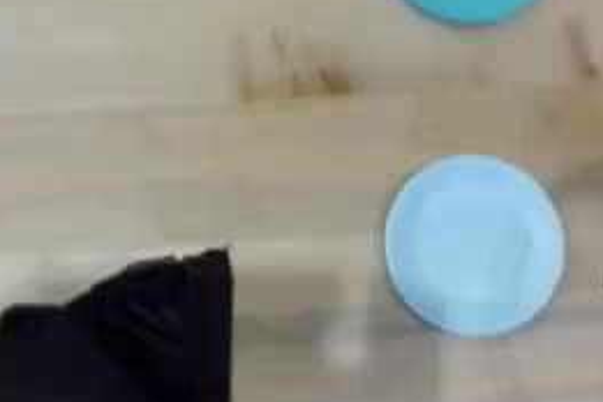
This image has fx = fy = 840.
estimated width of the pale blue plate at column 477, row 239 (centimetres)	11.3
